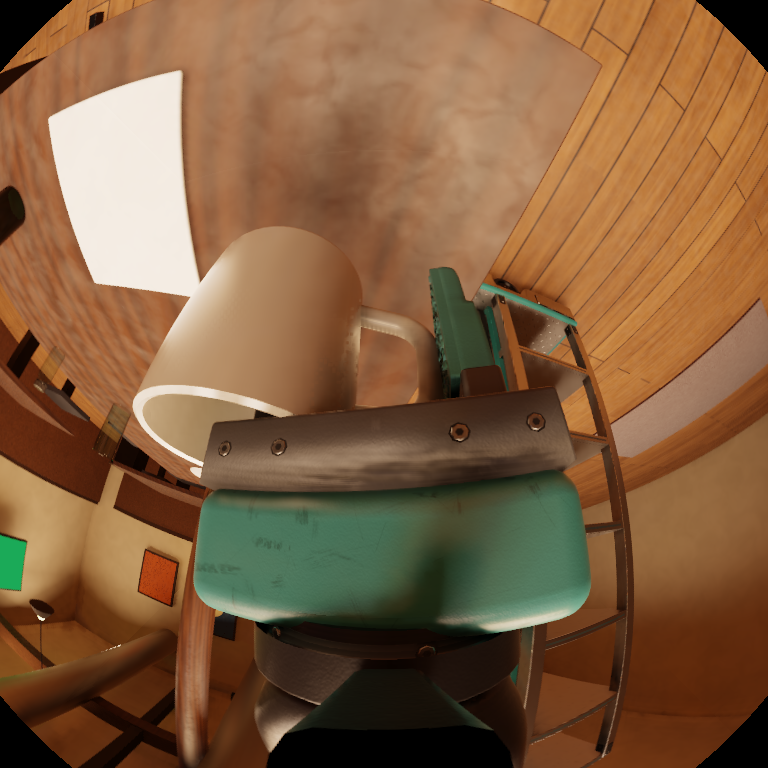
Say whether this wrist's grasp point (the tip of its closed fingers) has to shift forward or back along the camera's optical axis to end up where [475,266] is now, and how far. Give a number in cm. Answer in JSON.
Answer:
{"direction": "forward", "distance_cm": 8.9}

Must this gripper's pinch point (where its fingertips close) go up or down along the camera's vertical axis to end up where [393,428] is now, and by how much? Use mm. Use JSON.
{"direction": "down", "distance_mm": 42}

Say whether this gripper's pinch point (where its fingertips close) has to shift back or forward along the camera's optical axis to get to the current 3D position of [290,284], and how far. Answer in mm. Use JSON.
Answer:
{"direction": "back", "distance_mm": 30}

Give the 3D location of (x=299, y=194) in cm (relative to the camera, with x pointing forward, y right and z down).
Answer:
(17.7, -6.0, -13.5)

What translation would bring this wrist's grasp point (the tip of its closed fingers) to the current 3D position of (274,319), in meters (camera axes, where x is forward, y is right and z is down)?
(-0.041, -0.033, 0.012)

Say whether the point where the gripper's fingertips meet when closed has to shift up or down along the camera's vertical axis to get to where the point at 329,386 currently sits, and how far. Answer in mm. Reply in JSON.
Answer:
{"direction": "down", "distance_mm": 33}

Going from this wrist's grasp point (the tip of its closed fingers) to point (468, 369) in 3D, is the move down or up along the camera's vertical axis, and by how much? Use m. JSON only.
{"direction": "down", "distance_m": 0.028}

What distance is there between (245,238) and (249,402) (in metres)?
0.09

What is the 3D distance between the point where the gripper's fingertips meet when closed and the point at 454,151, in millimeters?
124

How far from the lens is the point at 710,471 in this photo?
228.1cm

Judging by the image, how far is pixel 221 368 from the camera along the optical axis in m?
0.07

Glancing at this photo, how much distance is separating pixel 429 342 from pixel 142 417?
0.400 feet

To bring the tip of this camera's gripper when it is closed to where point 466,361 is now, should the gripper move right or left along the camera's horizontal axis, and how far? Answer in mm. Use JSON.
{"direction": "right", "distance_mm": 24}

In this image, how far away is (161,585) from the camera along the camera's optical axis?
339.7 cm

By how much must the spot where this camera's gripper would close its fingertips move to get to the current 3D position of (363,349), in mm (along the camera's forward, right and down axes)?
(186, -21, -4)

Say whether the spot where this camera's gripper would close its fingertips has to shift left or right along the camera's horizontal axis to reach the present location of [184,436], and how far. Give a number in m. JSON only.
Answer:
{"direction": "left", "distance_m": 0.092}

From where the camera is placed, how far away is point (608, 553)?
3716 millimetres

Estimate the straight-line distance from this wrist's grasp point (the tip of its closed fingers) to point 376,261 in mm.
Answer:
116

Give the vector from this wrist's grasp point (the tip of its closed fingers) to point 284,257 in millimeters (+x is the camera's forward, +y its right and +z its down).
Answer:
(-24, -38, -17)

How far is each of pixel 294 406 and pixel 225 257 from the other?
0.08 m
